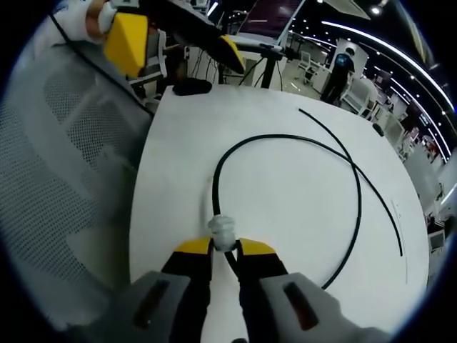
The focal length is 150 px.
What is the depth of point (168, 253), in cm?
13.5
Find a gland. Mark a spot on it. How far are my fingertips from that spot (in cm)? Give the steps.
Where the fingertips would meet: at (232, 241), depth: about 12.5 cm
Gland: at (222, 230), depth: about 11.8 cm
Ahead = object depth - fingertip depth = 11.8 - 12.5 = -0.7 cm
Right of the fingertips: about -0.9 cm
Down from the fingertips: about -1.4 cm
Straight-line distance = sqrt(ahead^2 + right^2 + down^2) = sqrt((-0.7)^2 + (-0.9)^2 + (-1.4)^2) = 1.8 cm
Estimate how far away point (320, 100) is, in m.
2.585
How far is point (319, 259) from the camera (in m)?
0.144
